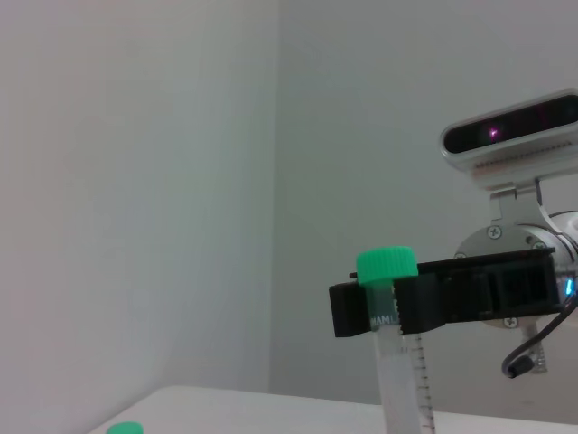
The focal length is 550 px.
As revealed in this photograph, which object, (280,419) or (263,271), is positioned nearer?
(280,419)

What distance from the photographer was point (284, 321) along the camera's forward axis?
106.1 centimetres

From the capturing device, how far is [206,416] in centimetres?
67.7

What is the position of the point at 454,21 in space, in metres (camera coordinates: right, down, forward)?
(0.300, -0.346, 0.970)

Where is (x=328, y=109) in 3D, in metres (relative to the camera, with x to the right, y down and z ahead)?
(0.087, -0.211, 1.059)

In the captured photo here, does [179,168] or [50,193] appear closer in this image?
[50,193]

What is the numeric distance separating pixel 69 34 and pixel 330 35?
0.584 m

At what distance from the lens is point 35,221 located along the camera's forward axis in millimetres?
563

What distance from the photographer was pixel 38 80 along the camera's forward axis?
56.6 centimetres

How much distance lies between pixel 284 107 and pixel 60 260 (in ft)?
2.033

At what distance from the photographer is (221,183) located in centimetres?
91.2

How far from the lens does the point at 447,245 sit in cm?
94.8

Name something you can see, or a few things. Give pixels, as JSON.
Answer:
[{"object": "tube", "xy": [396, 380]}]

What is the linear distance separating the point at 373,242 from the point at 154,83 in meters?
0.481

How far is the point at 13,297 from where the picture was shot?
53.8 cm

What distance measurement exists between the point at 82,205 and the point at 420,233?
58.3 cm

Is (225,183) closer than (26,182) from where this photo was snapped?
No

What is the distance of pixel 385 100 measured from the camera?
1014 mm
